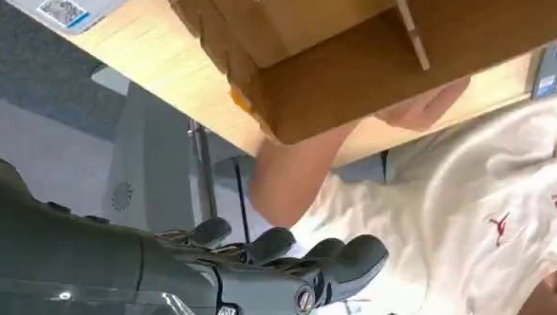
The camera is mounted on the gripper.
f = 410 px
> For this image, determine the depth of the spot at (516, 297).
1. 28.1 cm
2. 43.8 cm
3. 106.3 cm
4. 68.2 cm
4
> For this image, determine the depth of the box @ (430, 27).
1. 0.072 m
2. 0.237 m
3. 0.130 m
2
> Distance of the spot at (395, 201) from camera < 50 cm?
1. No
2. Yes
1
